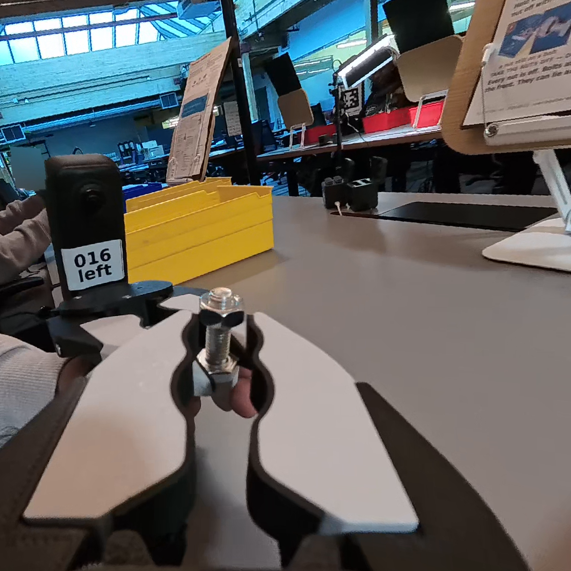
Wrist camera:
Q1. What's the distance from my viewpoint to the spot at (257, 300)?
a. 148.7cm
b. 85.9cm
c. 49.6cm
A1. c

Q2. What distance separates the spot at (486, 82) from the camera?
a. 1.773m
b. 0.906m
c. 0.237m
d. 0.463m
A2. d

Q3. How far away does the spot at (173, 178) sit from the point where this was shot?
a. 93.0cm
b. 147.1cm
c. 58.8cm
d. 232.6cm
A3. b

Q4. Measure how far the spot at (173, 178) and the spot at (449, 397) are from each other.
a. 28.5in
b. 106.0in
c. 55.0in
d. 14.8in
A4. c

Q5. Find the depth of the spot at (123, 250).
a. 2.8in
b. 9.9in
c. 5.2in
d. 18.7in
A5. b

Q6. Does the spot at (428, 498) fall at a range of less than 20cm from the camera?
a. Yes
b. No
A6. a

